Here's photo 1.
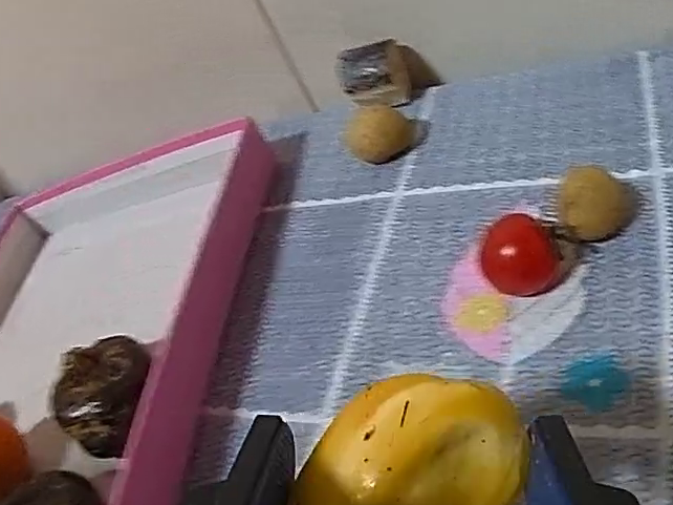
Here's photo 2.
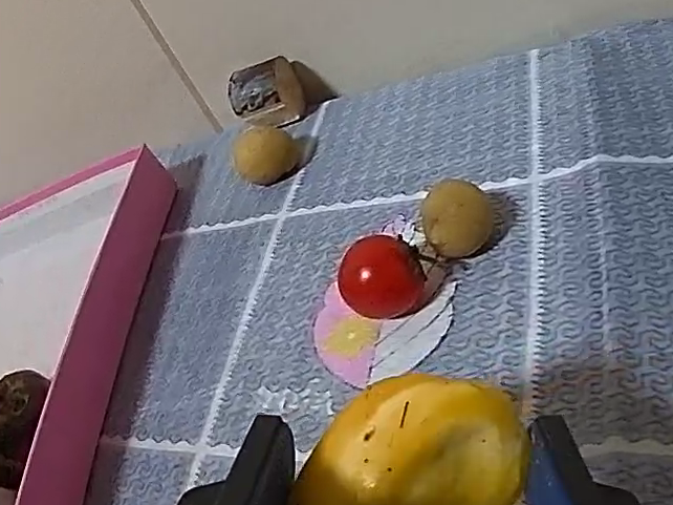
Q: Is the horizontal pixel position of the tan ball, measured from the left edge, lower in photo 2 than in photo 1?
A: yes
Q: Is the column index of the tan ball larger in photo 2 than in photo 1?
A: no
